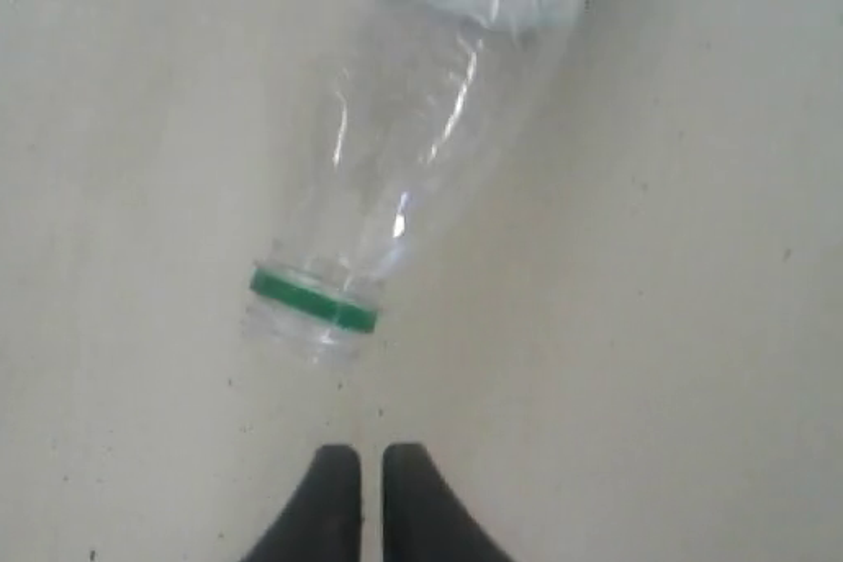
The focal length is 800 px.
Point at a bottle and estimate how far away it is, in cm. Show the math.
Position in the image: (431, 90)
Edge pixels: (318, 118), (470, 195)
Size in pixels = √((470 − 318)² + (195 − 118)²) = 170 px
Physical size ≈ 4.6 cm
Depth = focal length × physical size / size in pixels = 800 × 4.6 / 170 = 21.6 cm
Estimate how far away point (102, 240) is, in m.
0.228
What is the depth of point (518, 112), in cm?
21.3
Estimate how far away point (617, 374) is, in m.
0.212
